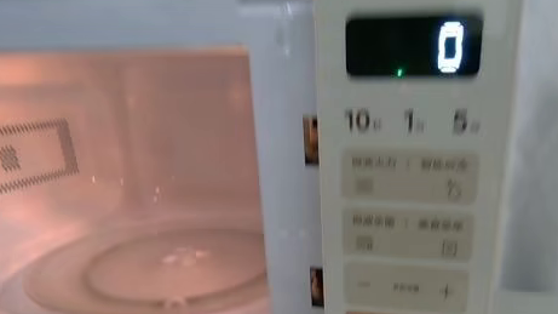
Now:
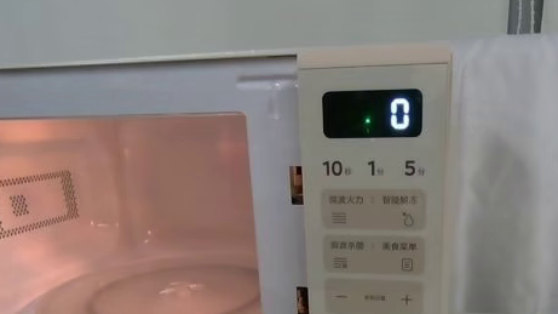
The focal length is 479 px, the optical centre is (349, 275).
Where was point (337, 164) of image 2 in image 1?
[363, 115]
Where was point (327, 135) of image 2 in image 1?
[351, 75]
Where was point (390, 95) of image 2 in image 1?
[437, 20]
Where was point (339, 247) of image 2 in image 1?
[363, 223]
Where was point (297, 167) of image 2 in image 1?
[312, 118]
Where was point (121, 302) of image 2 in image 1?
[120, 270]
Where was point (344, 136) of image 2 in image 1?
[373, 77]
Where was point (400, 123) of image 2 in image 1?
[449, 60]
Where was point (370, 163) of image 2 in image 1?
[408, 114]
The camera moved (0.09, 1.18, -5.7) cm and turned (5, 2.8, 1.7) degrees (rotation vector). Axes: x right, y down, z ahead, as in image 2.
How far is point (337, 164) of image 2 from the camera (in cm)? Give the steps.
Same point in image 1: (363, 115)
Lens distortion: small
Corrected for the turn = (363, 115) rotated by (-5, -2.8, -1.7) degrees = (335, 160)
Parallax in y = 160 - 164 = -4 px, too small to triangulate
Estimated depth: about 26.2 cm
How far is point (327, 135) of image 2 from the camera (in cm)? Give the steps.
Same point in image 1: (351, 75)
Lens distortion: small
Corrected for the turn = (351, 75) rotated by (-5, -2.8, -1.7) degrees = (323, 123)
Parallax in y = 123 - 135 = -12 px
Pixels from centre = 123 - 275 = -152 px
Depth = (focal length * move down - pixels from centre * move ahead) / parallax = (479 * 1.18 - (-152) * (-5.7)) / (-12) = (565.22 - 866.4) / (-12) = -301.18 / (-12) = 25.1 cm
